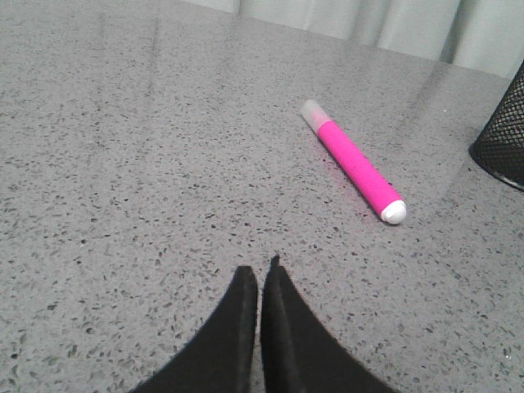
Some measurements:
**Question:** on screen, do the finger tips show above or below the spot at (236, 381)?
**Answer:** above

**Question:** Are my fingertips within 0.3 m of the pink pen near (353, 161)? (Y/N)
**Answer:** Y

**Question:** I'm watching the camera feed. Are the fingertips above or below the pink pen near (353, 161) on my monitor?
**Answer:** below

